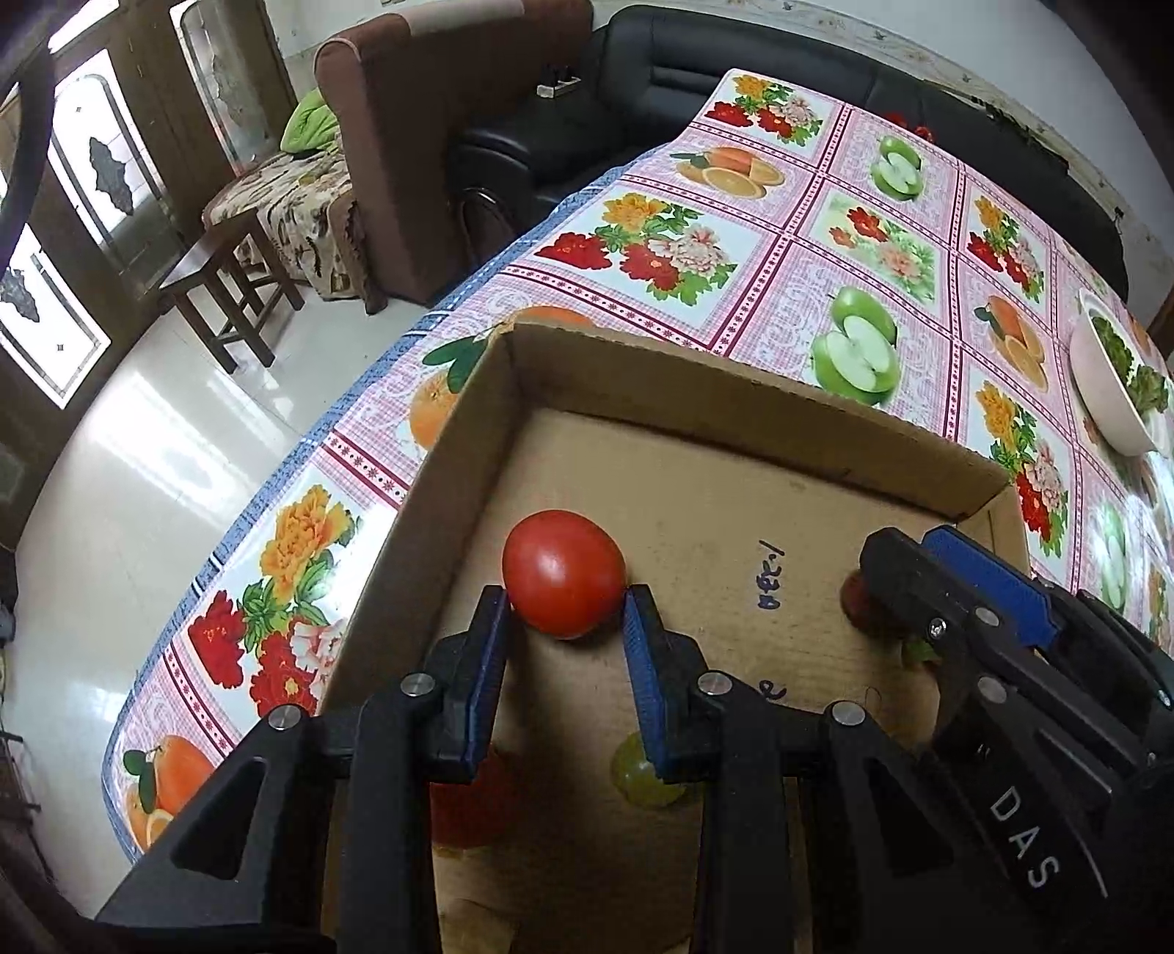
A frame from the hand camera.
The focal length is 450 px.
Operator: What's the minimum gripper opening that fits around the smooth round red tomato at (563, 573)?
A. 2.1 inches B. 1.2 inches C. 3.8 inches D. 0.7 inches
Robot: B. 1.2 inches
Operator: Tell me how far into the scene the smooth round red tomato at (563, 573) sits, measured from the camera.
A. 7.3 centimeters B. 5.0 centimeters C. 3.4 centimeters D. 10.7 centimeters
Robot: D. 10.7 centimeters
